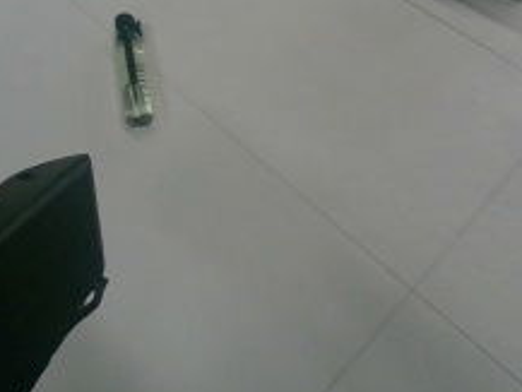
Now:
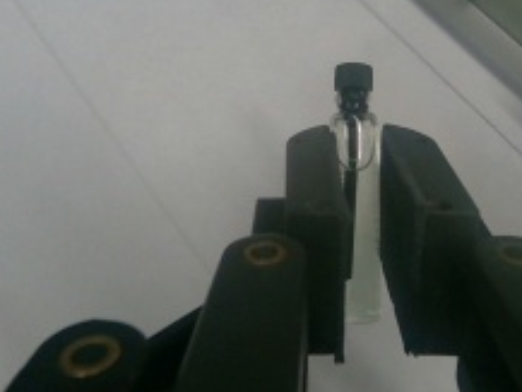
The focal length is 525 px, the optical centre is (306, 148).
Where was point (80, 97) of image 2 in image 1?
out of view
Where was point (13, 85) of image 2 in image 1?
out of view
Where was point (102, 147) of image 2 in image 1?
[84, 25]
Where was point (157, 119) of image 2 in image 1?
[125, 2]
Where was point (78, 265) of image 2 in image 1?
[72, 97]
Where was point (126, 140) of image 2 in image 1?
[102, 18]
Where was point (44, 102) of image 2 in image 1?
[37, 3]
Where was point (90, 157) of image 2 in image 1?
[75, 31]
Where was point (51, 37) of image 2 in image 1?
out of view
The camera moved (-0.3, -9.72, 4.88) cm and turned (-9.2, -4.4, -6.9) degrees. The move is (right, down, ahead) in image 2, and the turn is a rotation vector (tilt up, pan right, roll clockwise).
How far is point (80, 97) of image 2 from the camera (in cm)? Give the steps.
In image 1: out of view, so can't triangulate
Depth by eye ≈ 17.3 cm
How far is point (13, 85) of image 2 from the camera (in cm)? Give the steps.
In image 1: out of view, so can't triangulate
Depth by eye ≈ 17.6 cm
